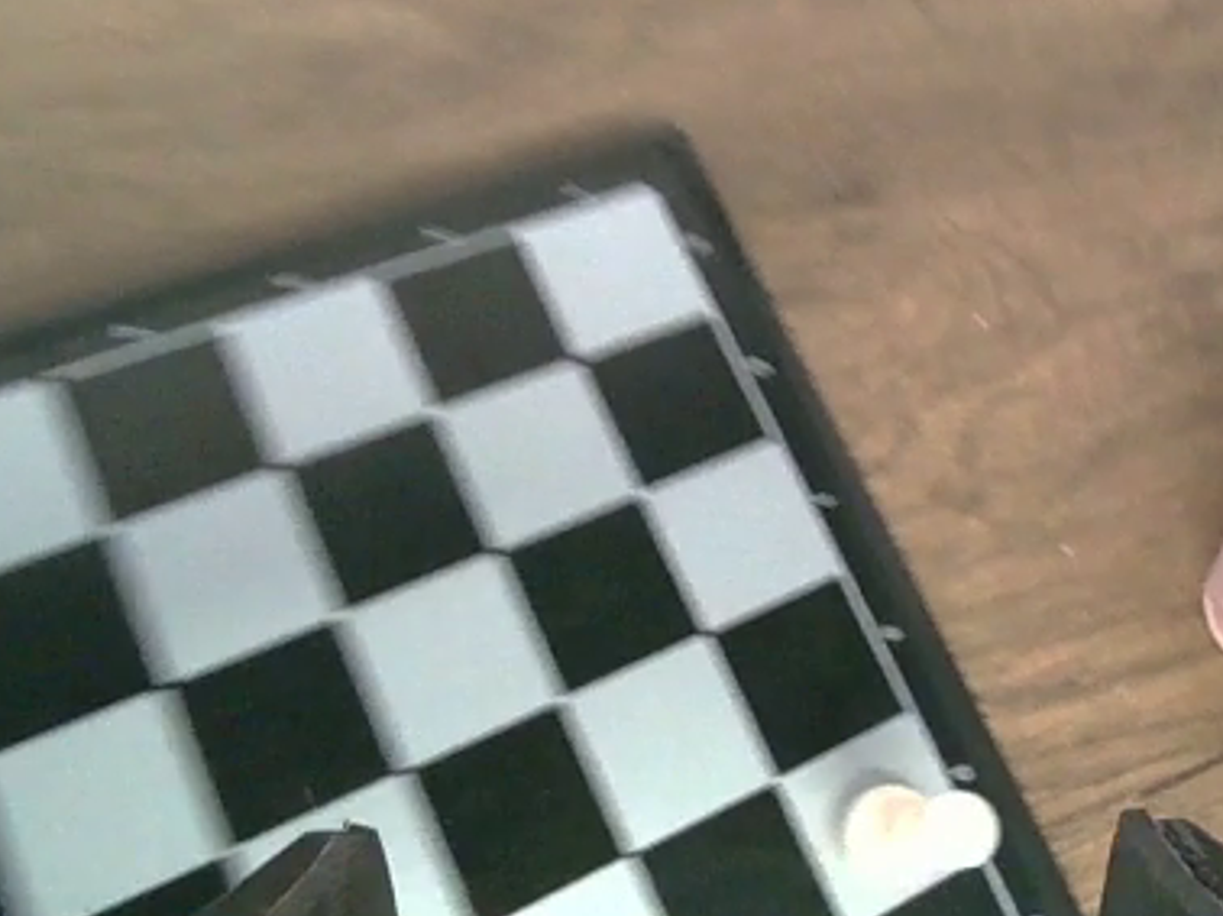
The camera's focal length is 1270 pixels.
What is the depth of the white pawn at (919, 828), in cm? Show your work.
True size ≈ 2.9 cm
Opposite edges: (846, 821), (997, 836)
Size in the image = √((997 − 846)² + (836 − 821)²) = 152 px
Distance from the camera = focal length × true size / size in the image = 1270 × 2.9 / 152 = 24.2 cm
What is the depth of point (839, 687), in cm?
25.8
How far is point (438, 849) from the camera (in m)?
0.229
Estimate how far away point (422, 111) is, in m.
0.296
